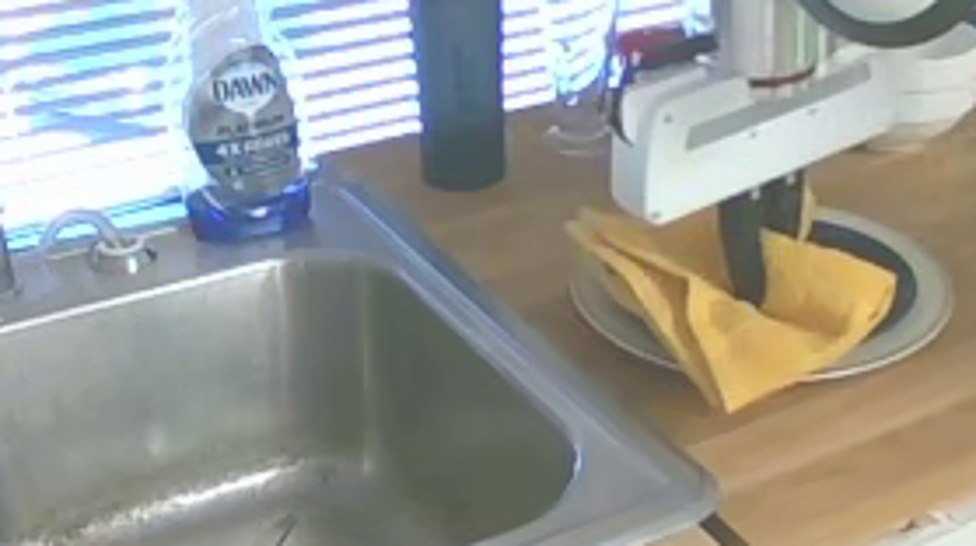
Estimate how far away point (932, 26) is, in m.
0.64
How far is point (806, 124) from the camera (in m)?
0.82
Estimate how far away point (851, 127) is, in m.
0.84
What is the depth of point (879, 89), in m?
0.85
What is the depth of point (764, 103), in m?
0.80
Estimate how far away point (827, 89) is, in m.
0.82
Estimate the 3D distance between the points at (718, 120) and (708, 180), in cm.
3.5
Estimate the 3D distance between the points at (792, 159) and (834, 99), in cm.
4.3
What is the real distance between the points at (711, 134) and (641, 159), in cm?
4.7
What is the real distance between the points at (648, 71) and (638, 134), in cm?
3.5
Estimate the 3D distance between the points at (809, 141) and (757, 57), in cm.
9.2
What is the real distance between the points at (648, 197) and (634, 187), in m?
0.01
